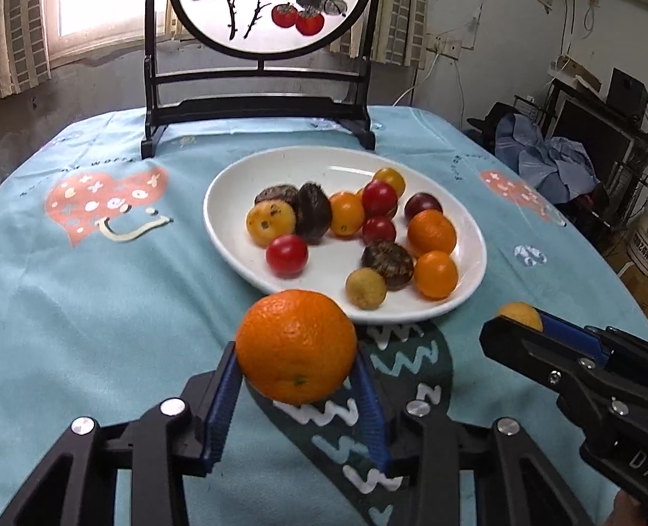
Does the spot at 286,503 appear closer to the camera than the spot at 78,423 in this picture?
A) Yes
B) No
B)
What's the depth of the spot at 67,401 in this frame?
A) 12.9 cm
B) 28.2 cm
A)
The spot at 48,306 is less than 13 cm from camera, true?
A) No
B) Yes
A)
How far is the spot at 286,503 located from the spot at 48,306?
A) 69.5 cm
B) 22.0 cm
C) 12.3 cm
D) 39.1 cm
B)
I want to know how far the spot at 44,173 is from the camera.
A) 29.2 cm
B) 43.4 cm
A)
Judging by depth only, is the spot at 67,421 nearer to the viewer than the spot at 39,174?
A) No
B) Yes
B)
